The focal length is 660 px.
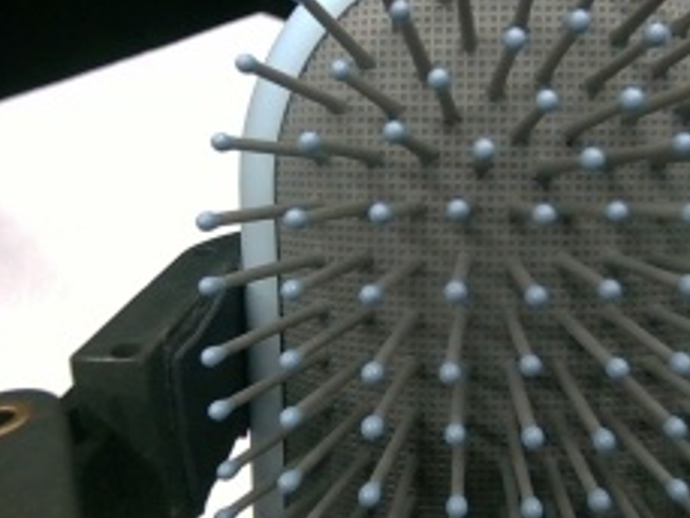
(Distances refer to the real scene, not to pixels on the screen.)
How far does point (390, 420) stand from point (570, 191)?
0.039m

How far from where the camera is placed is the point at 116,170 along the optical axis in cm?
43.7

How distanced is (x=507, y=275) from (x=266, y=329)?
0.103 ft

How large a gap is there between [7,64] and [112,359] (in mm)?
1209

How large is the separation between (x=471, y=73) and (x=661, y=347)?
0.042 meters

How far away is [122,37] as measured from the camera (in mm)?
1241

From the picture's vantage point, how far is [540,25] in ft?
0.272

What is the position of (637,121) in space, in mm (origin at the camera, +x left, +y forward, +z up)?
(-37, 79, 18)

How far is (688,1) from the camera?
79mm

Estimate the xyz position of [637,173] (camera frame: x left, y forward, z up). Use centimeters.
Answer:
(-3.8, 8.1, 1.1)

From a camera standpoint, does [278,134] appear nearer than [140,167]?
Yes

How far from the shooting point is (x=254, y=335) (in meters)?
0.084

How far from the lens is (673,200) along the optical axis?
8.0 cm

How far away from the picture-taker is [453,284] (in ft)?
0.258

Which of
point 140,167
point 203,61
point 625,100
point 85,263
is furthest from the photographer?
point 203,61

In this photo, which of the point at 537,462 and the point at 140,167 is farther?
the point at 140,167

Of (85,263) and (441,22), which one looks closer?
(441,22)

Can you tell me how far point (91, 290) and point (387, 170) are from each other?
29.4 cm

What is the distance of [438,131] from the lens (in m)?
0.086

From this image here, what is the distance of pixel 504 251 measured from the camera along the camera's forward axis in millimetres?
84

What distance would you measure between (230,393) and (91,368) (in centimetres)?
1.9

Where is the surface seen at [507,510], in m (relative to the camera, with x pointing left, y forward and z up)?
(-0.021, 0.081, -0.032)

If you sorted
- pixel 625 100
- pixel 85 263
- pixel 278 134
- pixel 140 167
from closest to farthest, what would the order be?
pixel 625 100, pixel 278 134, pixel 85 263, pixel 140 167
